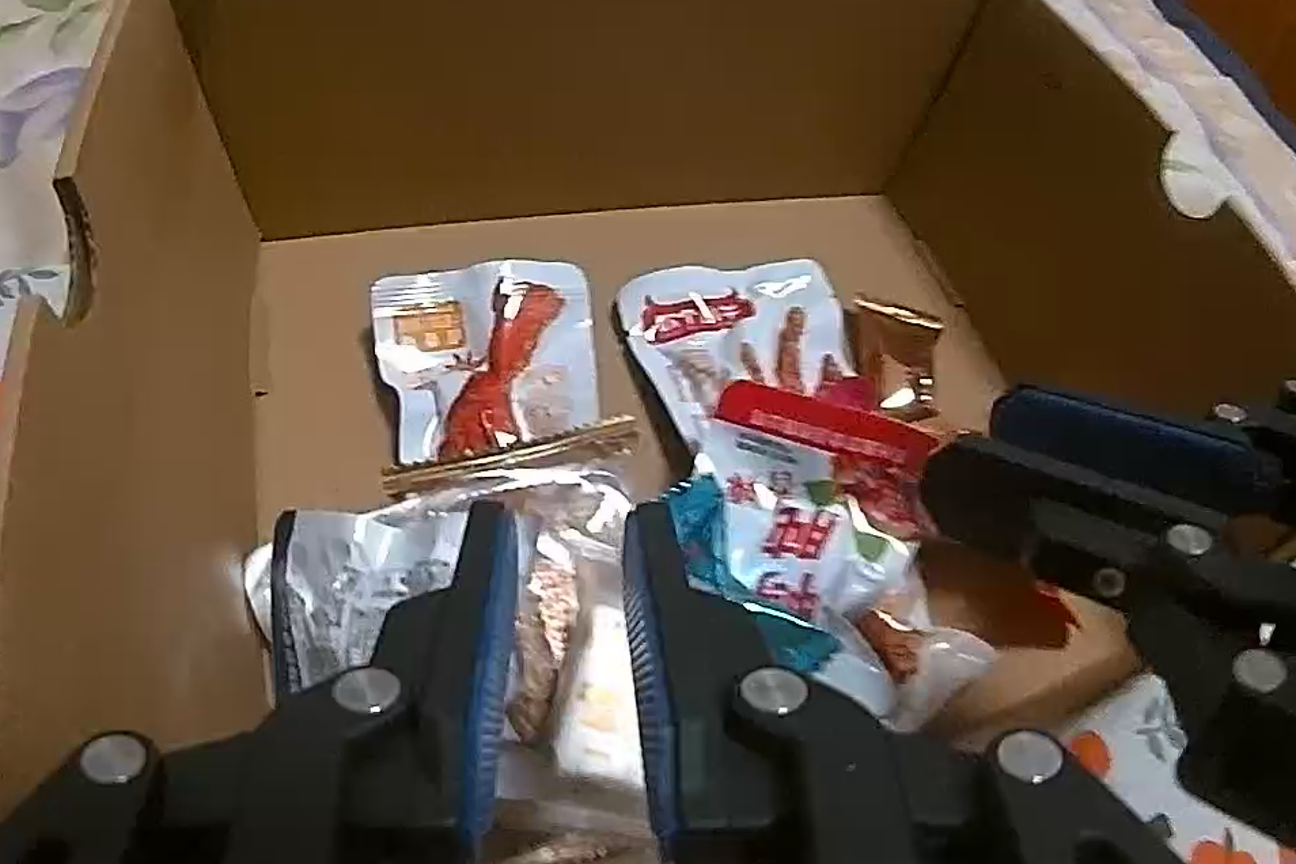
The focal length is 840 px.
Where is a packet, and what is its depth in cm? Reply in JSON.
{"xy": [485, 349], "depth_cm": 25.9}
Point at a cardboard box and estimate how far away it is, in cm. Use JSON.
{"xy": [311, 110], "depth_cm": 26.2}
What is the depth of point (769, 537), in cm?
21.6
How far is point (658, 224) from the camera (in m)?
0.331
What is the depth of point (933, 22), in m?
0.294
